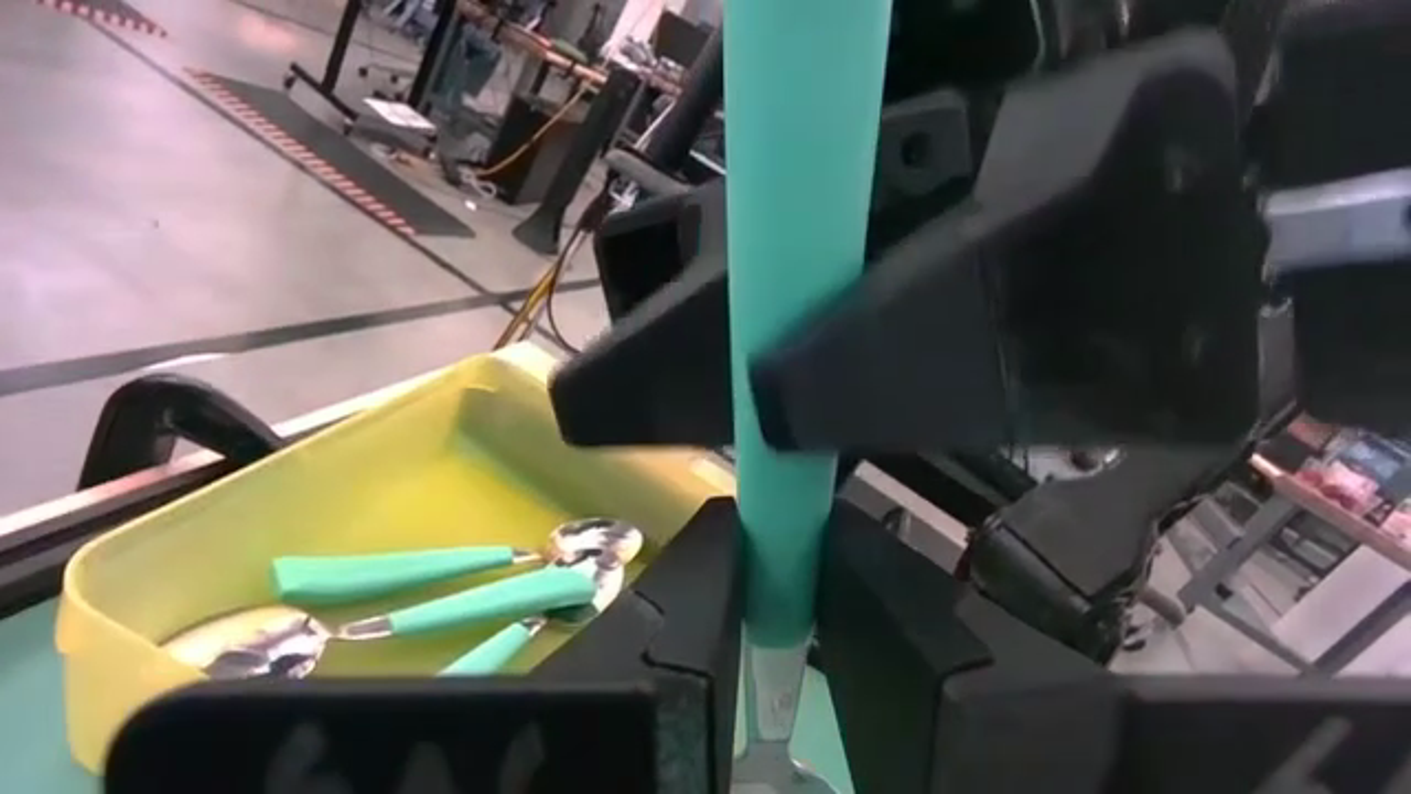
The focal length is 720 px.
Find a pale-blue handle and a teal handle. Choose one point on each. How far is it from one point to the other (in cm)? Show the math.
Pale-blue handle: pixel (488, 651), depth ≈ 29.1 cm
Teal handle: pixel (316, 581), depth ≈ 27.6 cm
Gap across the image ≈ 7.0 cm
Depth gap = 29.1 - 27.6 = 1.5 cm
Distance = √(gap across the image² + depth gap²) = √(7.0² + 1.5²) = 7.2 cm
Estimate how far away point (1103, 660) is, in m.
0.366
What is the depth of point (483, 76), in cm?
410.0
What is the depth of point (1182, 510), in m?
0.394
